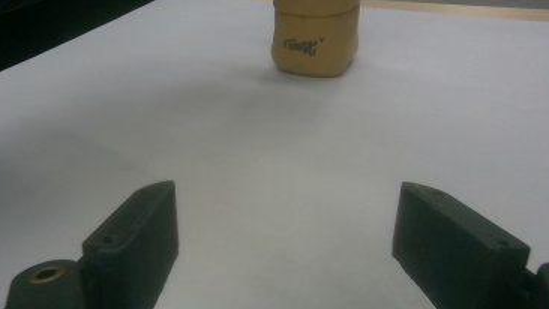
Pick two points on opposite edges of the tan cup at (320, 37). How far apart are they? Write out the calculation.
Physical span ≈ 7.7 cm
Edges: (273, 37), (357, 37)
Span in the image = 357 − 273 = 84 px
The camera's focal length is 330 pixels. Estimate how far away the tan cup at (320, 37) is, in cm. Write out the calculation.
Distance = focal length × physical span ÷ span in the image = 330 × 7.7 ÷ 84 = 30.2 cm
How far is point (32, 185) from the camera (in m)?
0.256
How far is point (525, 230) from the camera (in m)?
0.172
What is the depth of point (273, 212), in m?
0.204
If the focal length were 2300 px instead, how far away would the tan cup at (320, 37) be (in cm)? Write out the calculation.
Distance = focal length × physical span ÷ span in the image = 2300 × 7.7 ÷ 84 = 210.8 cm
